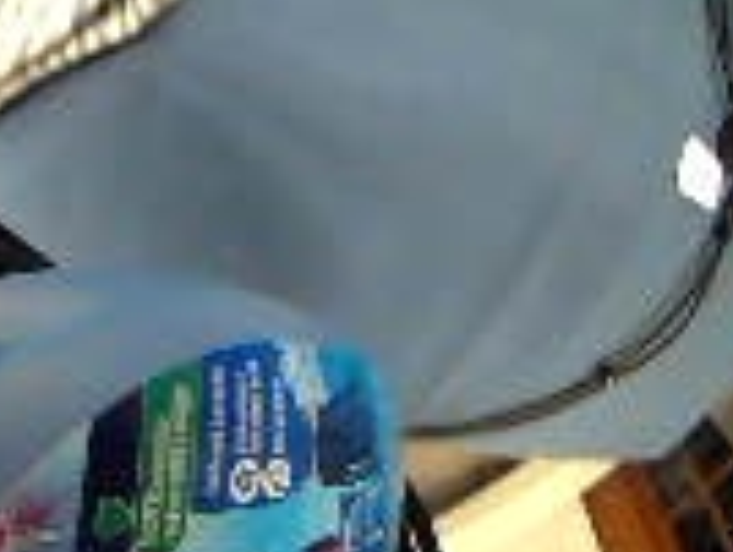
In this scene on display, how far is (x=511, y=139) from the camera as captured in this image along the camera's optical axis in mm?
174

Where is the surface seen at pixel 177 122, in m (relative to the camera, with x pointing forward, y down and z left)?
(0.161, -0.065, 0.079)

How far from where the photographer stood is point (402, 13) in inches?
5.81

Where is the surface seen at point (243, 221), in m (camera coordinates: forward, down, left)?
(0.186, -0.024, 0.055)

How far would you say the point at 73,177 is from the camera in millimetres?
171

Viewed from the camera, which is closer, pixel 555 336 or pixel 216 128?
pixel 216 128

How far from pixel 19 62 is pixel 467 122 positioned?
0.198 metres

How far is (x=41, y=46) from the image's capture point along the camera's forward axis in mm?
122

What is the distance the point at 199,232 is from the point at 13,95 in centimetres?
12.2

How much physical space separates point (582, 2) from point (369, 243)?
13.8 cm

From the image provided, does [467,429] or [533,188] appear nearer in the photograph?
[533,188]

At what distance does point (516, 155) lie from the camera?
0.583 ft

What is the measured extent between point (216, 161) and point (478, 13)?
12.6 cm

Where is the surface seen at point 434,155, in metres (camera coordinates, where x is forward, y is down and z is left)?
(0.176, -0.048, -0.030)

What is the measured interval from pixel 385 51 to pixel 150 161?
0.377ft

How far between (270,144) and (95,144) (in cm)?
8.7

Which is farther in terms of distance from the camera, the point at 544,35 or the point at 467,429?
the point at 467,429

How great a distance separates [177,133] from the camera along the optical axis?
0.537 feet

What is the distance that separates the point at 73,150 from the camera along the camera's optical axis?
0.164 metres

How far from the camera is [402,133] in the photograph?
0.561 feet

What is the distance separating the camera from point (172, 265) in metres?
0.199
